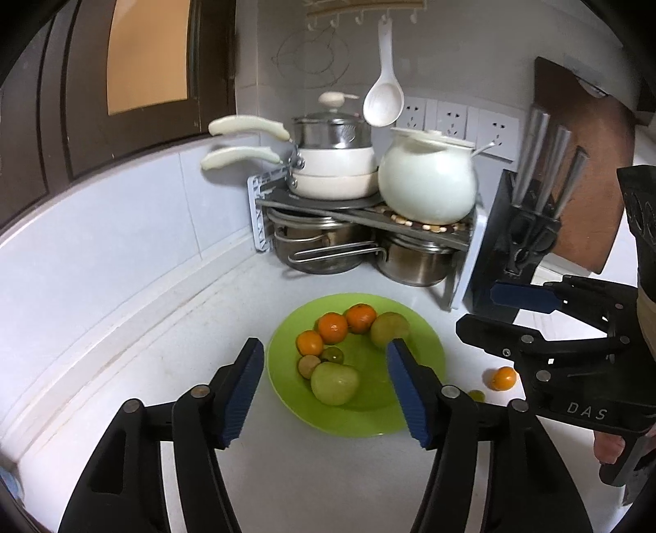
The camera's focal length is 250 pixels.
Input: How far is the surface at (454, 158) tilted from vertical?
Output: Approx. 14 degrees
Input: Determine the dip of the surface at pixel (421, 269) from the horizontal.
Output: Approx. 87 degrees
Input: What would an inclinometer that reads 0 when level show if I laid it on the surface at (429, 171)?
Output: Approx. 80 degrees
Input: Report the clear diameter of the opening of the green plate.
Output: Approx. 8 inches
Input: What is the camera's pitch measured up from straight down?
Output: Approx. 57 degrees
